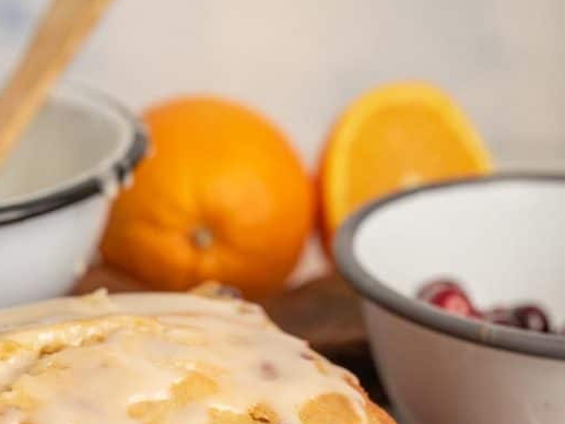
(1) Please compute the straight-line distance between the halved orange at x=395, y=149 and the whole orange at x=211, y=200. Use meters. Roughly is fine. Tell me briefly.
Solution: Close to 0.10 m.
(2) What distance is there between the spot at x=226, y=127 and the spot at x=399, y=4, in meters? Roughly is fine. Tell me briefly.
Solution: About 0.22 m.
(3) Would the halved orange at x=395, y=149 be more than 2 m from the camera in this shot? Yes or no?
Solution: No.
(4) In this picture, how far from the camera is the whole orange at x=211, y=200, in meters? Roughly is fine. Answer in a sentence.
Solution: It's about 0.65 m away.
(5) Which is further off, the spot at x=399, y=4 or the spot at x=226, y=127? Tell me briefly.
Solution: The spot at x=399, y=4, by depth.
